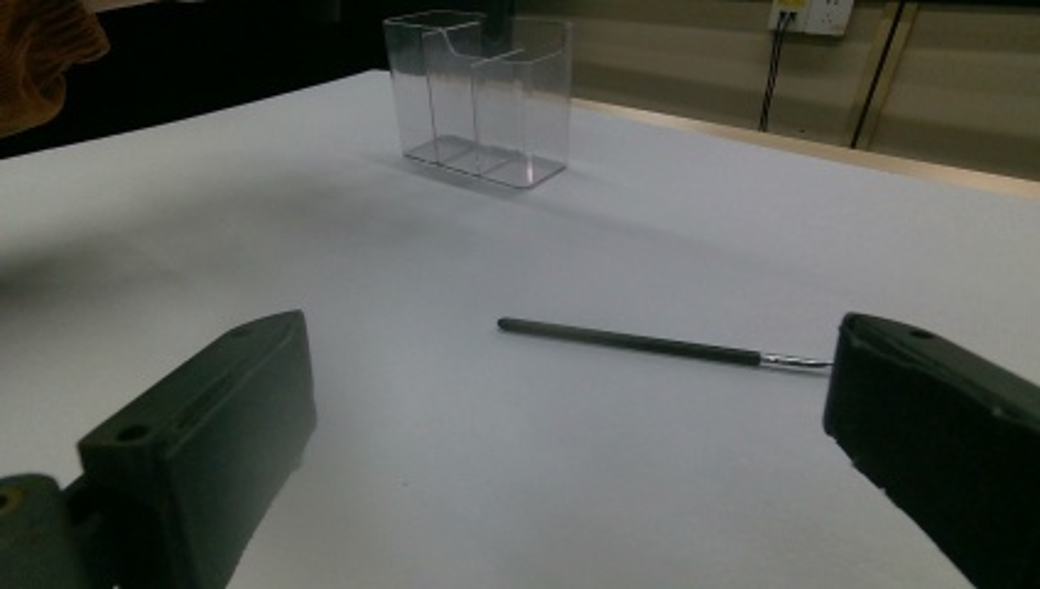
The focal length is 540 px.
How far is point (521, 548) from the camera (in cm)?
16.3
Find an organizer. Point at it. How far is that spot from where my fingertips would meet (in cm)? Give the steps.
Where the fingertips would meet: pixel (561, 324), depth ≈ 11.2 cm
Organizer: pixel (481, 79), depth ≈ 34.5 cm
Ahead = object depth - fingertip depth = 34.5 - 11.2 = 23.3 cm
Right of the fingertips ≈ -3.3 cm
Down from the fingertips ≈ -14.5 cm
Distance = √(ahead² + right² + down²) = √(23.3² + (-3.3)² + (-14.5)²) = 27.6 cm
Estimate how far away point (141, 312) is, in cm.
26.8
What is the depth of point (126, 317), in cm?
26.4
